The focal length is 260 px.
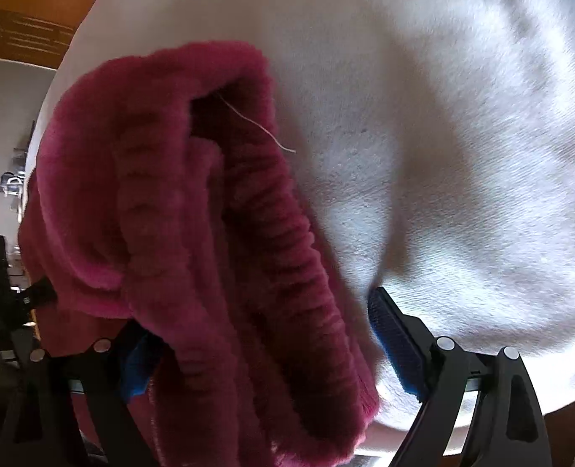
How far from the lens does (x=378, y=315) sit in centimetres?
10.1

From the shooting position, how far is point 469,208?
0.273 ft

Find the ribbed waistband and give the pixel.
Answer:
(275, 241)

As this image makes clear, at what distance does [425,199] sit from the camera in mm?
93

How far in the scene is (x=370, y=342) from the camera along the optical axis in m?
0.115

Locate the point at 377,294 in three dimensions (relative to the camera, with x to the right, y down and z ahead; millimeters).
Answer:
(38, 26, 104)

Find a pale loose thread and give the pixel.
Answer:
(259, 126)

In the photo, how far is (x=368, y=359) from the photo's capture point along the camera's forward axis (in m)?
0.115

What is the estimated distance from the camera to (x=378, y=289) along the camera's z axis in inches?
4.16

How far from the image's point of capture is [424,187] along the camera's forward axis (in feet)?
0.301

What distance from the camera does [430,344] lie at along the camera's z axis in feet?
0.243

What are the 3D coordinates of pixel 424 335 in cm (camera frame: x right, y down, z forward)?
(4.9, 3.7, 7.8)
